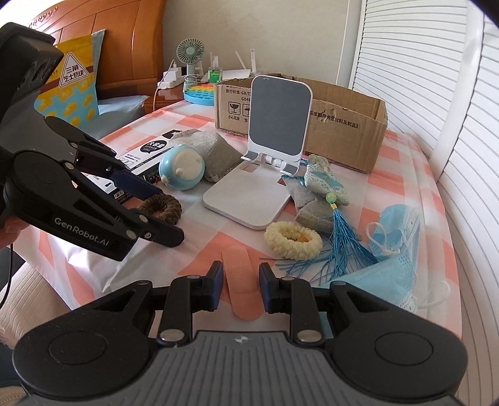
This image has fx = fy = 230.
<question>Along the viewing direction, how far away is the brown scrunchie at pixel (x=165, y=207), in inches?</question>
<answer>around 7.9 in</answer>
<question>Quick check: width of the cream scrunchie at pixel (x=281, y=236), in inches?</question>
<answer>around 1.8 in</answer>
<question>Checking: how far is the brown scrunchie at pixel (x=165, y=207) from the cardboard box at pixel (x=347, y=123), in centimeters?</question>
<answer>around 23.1 cm</answer>
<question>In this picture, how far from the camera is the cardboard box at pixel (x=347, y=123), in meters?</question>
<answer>around 0.250 m</answer>
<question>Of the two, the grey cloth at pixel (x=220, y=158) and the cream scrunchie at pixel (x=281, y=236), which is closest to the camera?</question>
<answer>the cream scrunchie</answer>
